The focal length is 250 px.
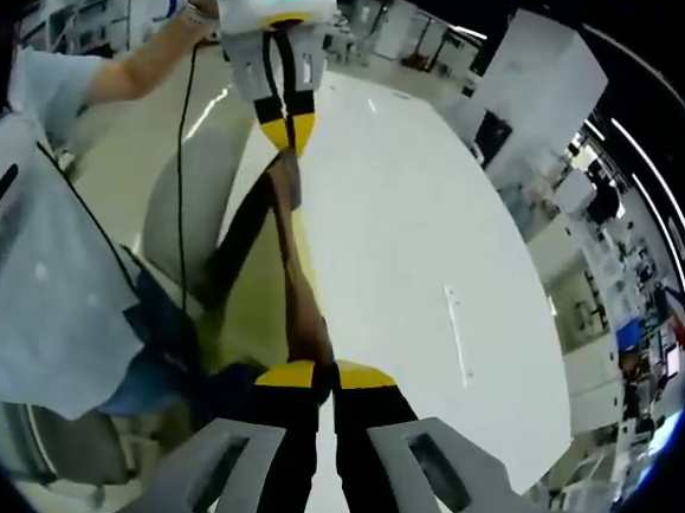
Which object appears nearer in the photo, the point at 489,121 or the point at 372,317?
the point at 372,317

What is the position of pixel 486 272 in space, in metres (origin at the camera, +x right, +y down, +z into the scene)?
(0.478, 0.054, 0.732)

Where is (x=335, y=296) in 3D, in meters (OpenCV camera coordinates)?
(-0.015, 0.086, 0.540)

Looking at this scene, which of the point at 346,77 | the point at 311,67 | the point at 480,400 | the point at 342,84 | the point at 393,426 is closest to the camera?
the point at 393,426

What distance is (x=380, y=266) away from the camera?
618 millimetres

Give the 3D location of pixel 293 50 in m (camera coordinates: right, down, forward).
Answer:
(-0.035, -0.161, 0.144)

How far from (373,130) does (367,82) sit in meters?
0.873

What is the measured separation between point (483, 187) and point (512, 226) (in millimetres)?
243

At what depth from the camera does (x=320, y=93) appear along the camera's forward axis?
113.3 centimetres

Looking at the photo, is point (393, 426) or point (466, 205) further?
point (466, 205)

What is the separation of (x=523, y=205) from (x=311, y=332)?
289.4cm

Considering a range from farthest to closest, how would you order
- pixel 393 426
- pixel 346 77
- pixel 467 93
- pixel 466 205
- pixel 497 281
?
1. pixel 467 93
2. pixel 346 77
3. pixel 466 205
4. pixel 497 281
5. pixel 393 426

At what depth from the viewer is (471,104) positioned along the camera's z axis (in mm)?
2564

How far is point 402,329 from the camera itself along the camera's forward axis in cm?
54.0

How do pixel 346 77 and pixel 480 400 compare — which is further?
pixel 346 77

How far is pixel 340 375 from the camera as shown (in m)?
0.096

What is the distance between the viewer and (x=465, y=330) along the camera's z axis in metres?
0.587

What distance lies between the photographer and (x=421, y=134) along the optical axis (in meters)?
1.183

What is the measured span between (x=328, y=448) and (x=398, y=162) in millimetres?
943

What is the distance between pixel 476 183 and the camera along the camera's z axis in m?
1.058

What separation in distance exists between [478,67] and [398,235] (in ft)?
11.278

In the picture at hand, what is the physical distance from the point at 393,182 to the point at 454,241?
0.290m

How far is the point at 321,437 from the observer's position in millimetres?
368
